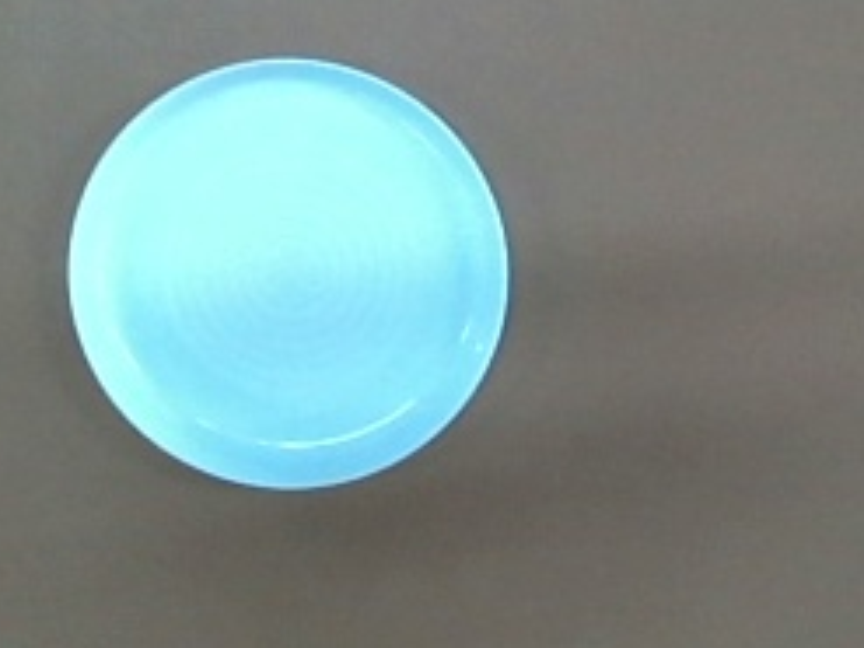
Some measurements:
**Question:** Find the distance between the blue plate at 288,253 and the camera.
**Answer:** 58.8 cm

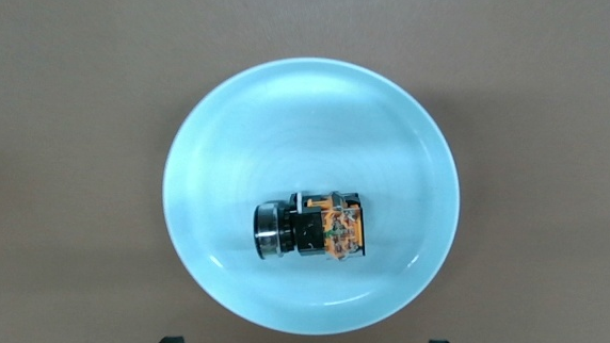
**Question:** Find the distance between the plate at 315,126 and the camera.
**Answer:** 26.1 cm

